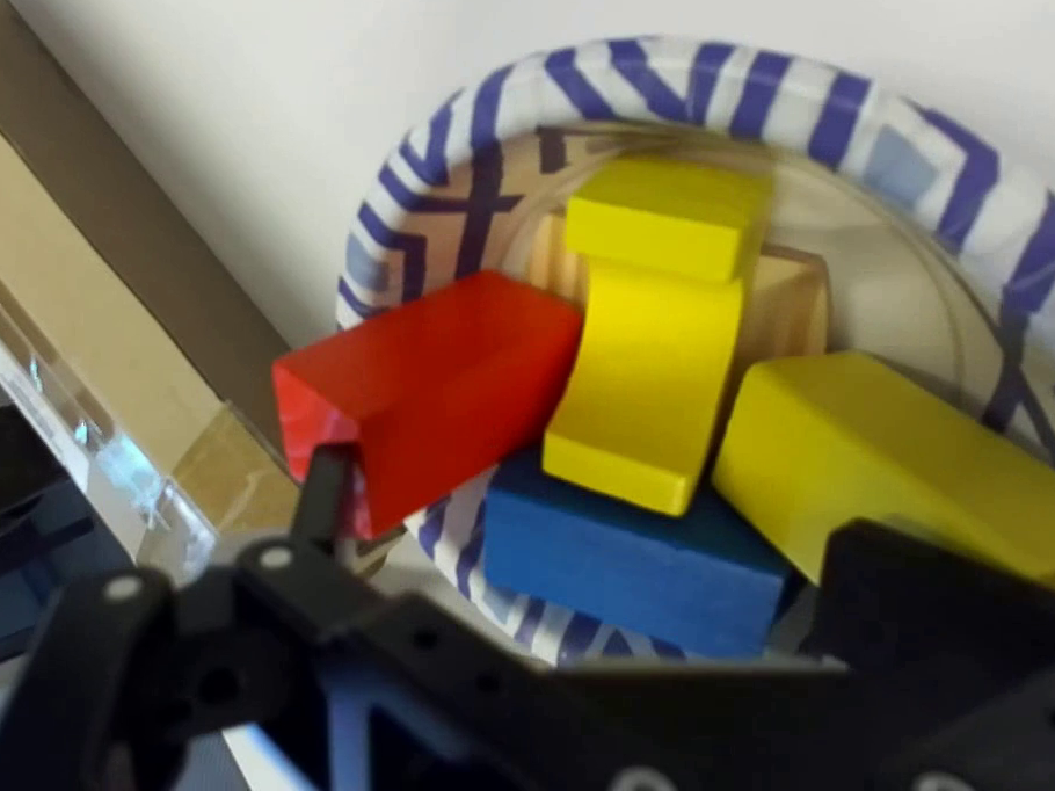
Measuring how far the red block at [430, 386] is from the blue block at [621, 572], with the tape's end hooked on the blue block at [621, 572], which way does the tape run across the photo: left or right? left
If this photo were cropped to just its right half, would most of the yellow block at [894, 456] survive the crop? yes
Suppose the wrist-camera picture is spun 180 degrees. Of the blue block at [621, 572] or the red block at [430, 386], which ends up closer to the image's top? the blue block
With the camera looking straight north, which compass direction, west or east, leads from the blue block at [621, 572] toward the yellow block at [894, 456]? east
